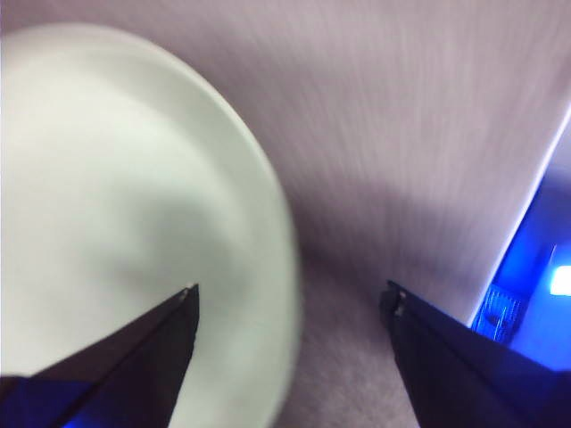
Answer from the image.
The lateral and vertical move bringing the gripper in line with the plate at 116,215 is 0.084 meters to the left and 0.003 meters up.
